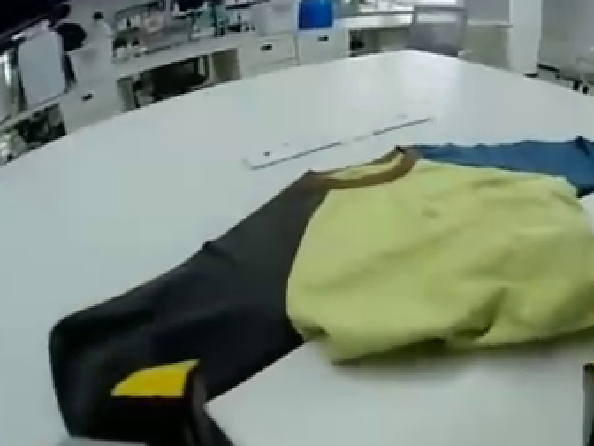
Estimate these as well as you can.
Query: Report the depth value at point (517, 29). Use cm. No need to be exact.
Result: 335 centimetres
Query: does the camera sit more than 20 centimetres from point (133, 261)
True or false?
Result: true
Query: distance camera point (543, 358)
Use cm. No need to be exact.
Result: 18 centimetres
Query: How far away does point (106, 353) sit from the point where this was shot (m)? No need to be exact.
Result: 0.22 metres
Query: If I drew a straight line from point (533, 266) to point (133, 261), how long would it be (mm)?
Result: 340 millimetres
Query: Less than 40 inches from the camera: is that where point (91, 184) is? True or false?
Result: true
